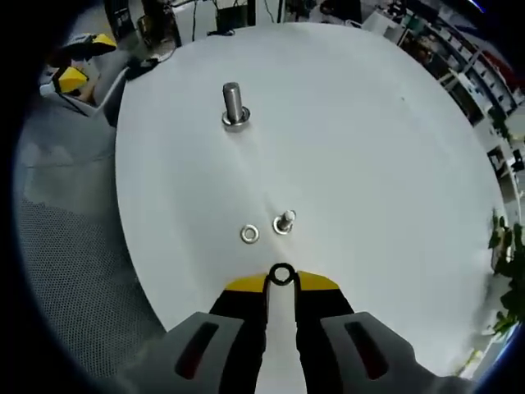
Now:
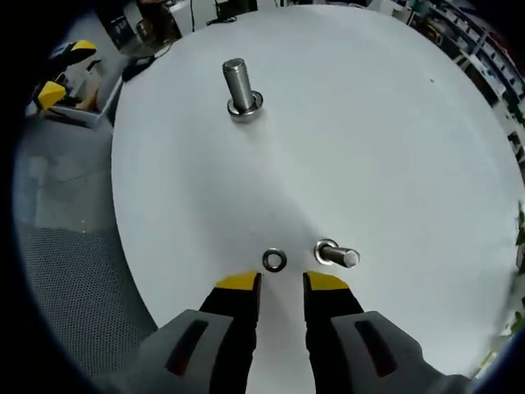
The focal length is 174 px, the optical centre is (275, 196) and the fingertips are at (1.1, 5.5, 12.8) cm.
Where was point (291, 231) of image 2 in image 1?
[267, 220]
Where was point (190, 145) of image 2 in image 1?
[189, 146]
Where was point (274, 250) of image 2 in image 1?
[250, 226]
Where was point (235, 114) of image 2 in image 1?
[227, 124]
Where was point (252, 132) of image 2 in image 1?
[240, 140]
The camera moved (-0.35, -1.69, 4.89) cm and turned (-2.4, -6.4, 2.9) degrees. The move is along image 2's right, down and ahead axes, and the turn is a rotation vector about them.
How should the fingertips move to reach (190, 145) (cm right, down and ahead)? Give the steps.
In image 1: (189, 146)
Lens distortion: too large to triangulate
Depth ≈ 16.2 cm
Right of the camera ≈ -8.9 cm
Down from the camera ≈ -5.4 cm
From the fingertips = (right, down, depth) − fingertips = (-8.9, -5.4, 16.2) − (1.1, 5.5, 12.8) = (-10.0, -10.9, 3.4) cm
Would the fingertips close on that exact spot? no
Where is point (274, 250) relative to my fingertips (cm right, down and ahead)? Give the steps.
In image 1: (250, 226)
Lens distortion: small
Corrected for the turn = (250, 226) rotated by (2.4, 6.4, -2.9) degrees = (271, 219)
Parallax in y = 219 − 250 = -31 px
Pixels from centre = 219 − 196 = 23 px
Depth = (focal length × move down − pixels from centre × move ahead) / parallax = (174 × (-1.69) − 23 × 4.89) / (-31) = (-294.06 − 112.47) / (-31) = -406.53 / (-31) = 13.1 cm
Right of the camera = (x − centre x) × depth / focal length = (274 − 275) × 13.1 / 174 = -0.1 cm
Down from the camera = (y − centre y) × depth / focal length = (250 − 196) × 13.1 / 174 = 4.1 cm
From the fingertips = (right, down, depth) − fingertips = (-0.1, 4.1, 13.1) − (1.1, 5.5, 12.8) = (-1.2, -1.4, 0.3) cm
Would the fingertips close on that exact spot? maybe
